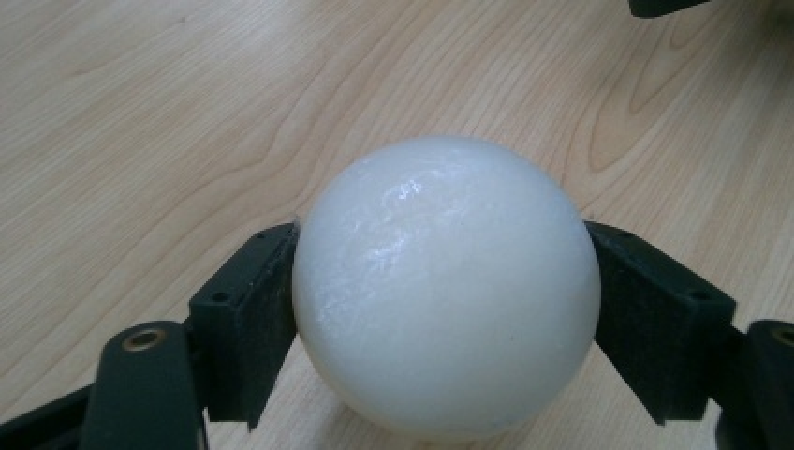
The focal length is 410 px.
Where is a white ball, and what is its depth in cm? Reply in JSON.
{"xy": [448, 285], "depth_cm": 7.0}
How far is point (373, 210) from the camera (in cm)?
7.7
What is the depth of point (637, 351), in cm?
7.7
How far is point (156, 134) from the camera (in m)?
0.18
